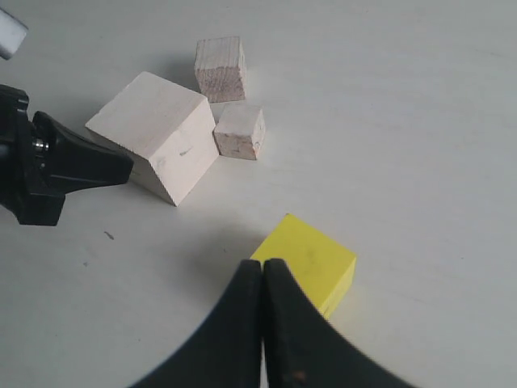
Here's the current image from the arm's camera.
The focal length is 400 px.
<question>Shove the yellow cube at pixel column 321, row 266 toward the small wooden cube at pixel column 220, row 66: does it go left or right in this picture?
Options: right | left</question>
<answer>left</answer>
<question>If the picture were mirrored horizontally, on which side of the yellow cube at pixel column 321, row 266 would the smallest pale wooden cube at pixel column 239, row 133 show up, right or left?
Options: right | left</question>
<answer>right</answer>
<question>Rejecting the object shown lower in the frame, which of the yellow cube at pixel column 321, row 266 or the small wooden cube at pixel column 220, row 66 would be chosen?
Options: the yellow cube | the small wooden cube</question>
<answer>the small wooden cube</answer>
